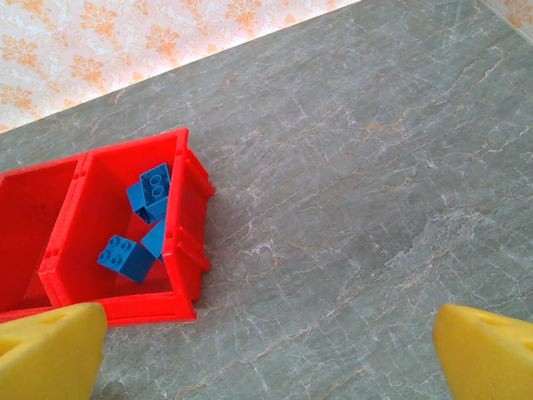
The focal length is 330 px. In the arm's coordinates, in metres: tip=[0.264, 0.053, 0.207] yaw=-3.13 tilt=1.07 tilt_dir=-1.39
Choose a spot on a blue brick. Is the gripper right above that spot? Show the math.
Blue brick: at (127, 257)
Spot straight below the gripper: (345, 377)
Error right in the image ~ -0.191 m
Error up in the image ~ 0.102 m
Image right, in the arm's axes = (cos(yaw), sin(yaw)) = (cos(-3.13), sin(-3.13)) = (-1.000, -0.012)
Image up, in the arm's axes = (-sin(yaw), cos(yaw)) = (0.012, -1.000)
Move = error right * image right + error up * image up = -0.191 * (-1.000, -0.012) + 0.102 * (0.012, -1.000) = (0.192, -0.100) m
New position = tip + move = (0.264, 0.053) + (0.192, -0.100) = (0.456, -0.047) m
Length of the move = sqrt(0.192**2 + (-0.100)**2) = 0.216 m
Lined up (within 0.02 m)? 0.216 >= 0.02, so no
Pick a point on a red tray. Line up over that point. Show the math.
Red tray: at (63, 206)
Spot straight below the gripper: (345, 377)
Error right in the image ~ -0.246 m
Error up in the image ~ 0.147 m
Image right, in the arm's axes = (cos(yaw), sin(yaw)) = (cos(-3.13), sin(-3.13)) = (-1.000, -0.012)
Image up, in the arm's axes = (-sin(yaw), cos(yaw)) = (0.012, -1.000)
Move = error right * image right + error up * image up = -0.246 * (-1.000, -0.012) + 0.147 * (0.012, -1.000) = (0.248, -0.144) m
New position = tip + move = (0.264, 0.053) + (0.248, -0.144) = (0.512, -0.091) m
Length of the move = sqrt(0.248**2 + (-0.144)**2) = 0.287 m
Lined up to begin with (within 0.02 m)? 0.287 >= 0.02, so no
